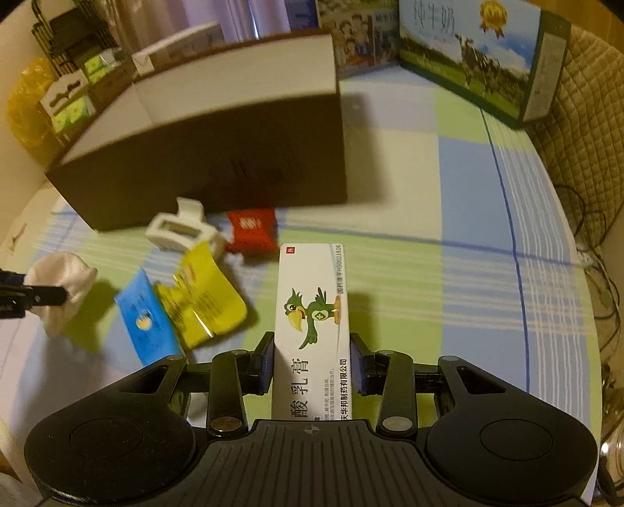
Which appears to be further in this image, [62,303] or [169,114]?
[169,114]

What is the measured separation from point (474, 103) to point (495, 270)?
1.046 ft

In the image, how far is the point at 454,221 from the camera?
25.5 centimetres

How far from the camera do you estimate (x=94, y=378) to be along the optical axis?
0.700 feet

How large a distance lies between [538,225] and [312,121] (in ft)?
0.822

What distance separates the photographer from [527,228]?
23.9 cm

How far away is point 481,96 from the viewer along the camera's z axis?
34.0cm

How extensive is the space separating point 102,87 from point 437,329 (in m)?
1.402

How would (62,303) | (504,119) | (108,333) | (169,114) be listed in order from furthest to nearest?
(169,114) → (504,119) → (108,333) → (62,303)

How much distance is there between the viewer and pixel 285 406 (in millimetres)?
118

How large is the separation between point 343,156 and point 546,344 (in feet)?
0.776

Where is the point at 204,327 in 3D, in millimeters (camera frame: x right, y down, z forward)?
(-85, 46, 217)

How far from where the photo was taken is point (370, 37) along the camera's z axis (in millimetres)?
396

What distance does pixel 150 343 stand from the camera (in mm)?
209

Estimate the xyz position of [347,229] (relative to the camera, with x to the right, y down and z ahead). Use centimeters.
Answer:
(3.3, -3.7, 26.6)

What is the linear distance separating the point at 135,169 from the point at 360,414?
0.935 ft

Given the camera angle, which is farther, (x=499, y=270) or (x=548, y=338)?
(x=499, y=270)

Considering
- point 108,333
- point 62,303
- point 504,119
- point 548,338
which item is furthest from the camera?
point 504,119

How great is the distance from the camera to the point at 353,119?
0.364 m

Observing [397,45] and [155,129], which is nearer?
[155,129]

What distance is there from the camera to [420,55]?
0.397 meters

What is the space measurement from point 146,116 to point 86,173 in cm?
25.9

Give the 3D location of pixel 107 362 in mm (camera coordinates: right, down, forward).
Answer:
(-197, 89, 221)
